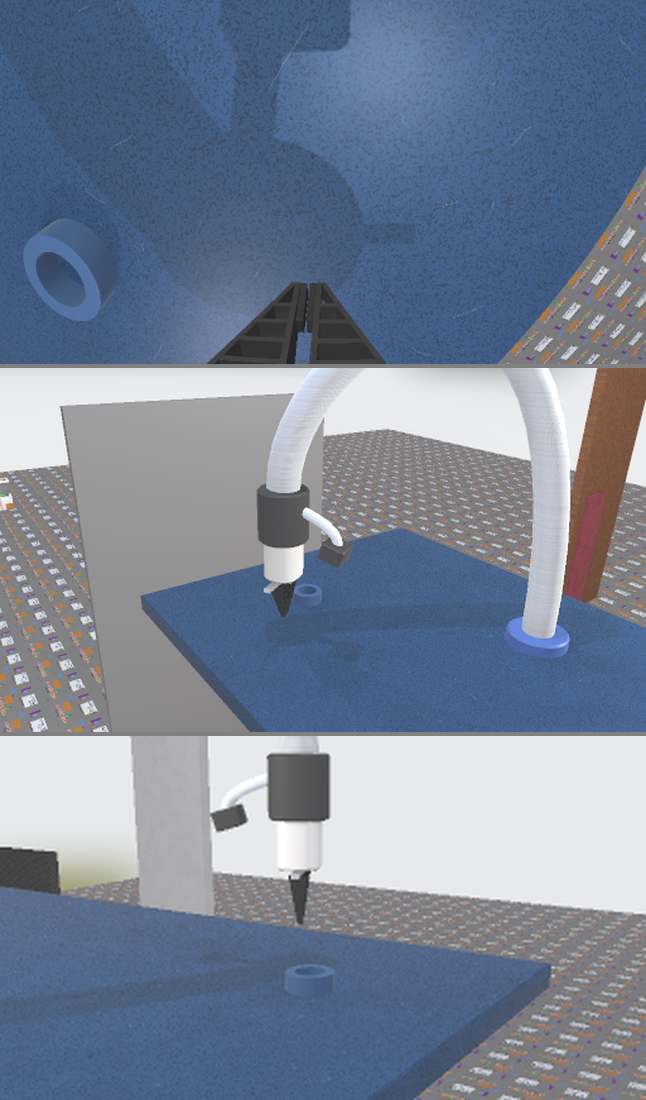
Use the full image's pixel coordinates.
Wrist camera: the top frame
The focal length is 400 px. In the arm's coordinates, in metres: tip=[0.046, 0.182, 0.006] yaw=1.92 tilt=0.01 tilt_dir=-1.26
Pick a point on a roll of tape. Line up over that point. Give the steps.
Roll of tape: pixel (85, 261)
Going straight down, the gripper lands at: (316, 233)
Error right in the picture ≈ -0.107 m
Error up in the picture ≈ -0.010 m
Picture right, in the arm's axes = (cos(yaw), sin(yaw)) = (cos(1.92), sin(1.92)) = (-0.342, 0.940)
Picture up, in the arm's axes = (-sin(yaw), cos(yaw)) = (-0.940, -0.342)
Move = error right * picture right + error up * picture up = -0.107 * (-0.342, 0.940) + (-0.010) * (-0.940, -0.342) = (0.046, -0.097) m
Target = tip + move = (0.046, 0.182) + (0.046, -0.097) = (0.092, 0.085) m
Distance to move = sqrt(0.046^2 + (-0.097)^2) = 0.107 m
Lined up already (within 0.02 m)? 0.107 >= 0.02, so no
